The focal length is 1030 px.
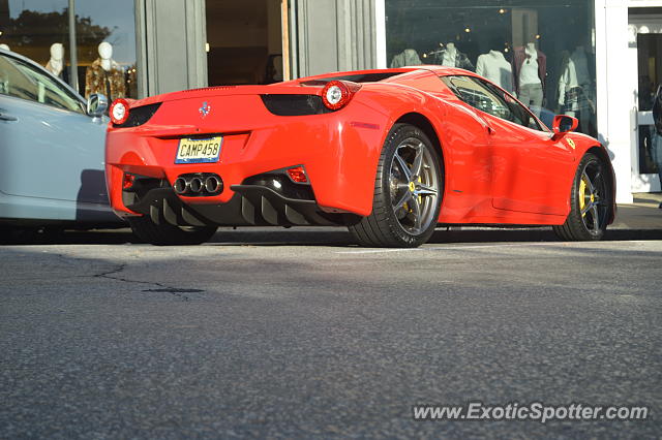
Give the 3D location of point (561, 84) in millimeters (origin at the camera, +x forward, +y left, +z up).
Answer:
(14523, -3238, 1913)

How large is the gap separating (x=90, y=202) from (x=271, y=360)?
5.21 meters

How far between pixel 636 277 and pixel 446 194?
185cm

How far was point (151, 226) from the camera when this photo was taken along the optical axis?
677 centimetres

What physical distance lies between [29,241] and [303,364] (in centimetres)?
666

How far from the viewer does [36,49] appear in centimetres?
1338

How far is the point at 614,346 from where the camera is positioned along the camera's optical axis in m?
2.95

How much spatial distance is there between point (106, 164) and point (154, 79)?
7.08 m

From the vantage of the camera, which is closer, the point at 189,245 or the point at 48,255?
the point at 48,255

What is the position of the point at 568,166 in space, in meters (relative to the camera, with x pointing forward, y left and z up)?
(7.55, -1.74, 0.39)

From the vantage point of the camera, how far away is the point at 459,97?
268 inches

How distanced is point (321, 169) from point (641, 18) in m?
11.0

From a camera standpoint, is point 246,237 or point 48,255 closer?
point 48,255

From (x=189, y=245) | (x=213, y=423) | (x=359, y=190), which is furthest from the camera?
(x=189, y=245)

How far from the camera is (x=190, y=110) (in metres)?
5.96

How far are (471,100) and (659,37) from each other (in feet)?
31.1

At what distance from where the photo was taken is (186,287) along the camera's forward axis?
4340 mm

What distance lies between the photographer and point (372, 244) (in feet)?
19.9

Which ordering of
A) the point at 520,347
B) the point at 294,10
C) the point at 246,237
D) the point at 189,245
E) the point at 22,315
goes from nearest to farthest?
the point at 520,347
the point at 22,315
the point at 189,245
the point at 246,237
the point at 294,10

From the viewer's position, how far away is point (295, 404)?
228cm

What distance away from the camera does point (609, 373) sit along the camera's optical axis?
2588 millimetres

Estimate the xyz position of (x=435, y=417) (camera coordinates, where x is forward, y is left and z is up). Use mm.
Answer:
(2150, -219, -413)

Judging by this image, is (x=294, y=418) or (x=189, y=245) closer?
(x=294, y=418)
